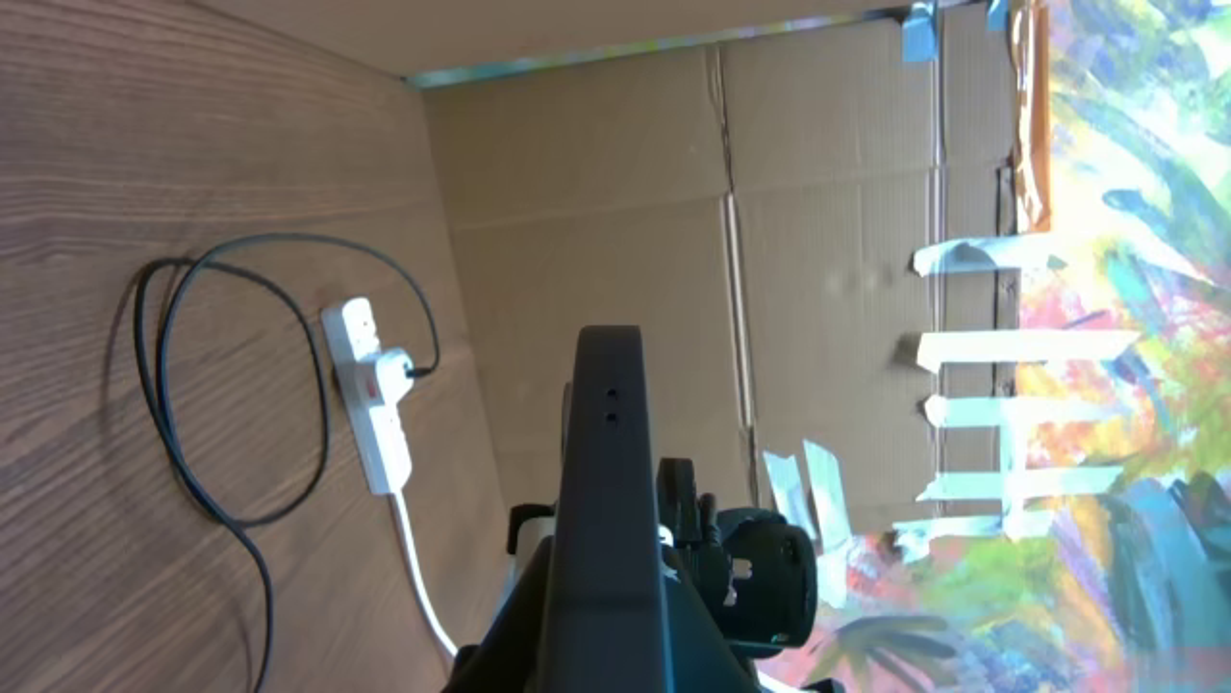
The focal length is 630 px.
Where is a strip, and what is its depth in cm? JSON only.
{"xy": [1024, 345], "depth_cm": 97.5}
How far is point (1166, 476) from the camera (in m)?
1.01
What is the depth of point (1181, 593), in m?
1.07
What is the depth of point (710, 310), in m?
0.99
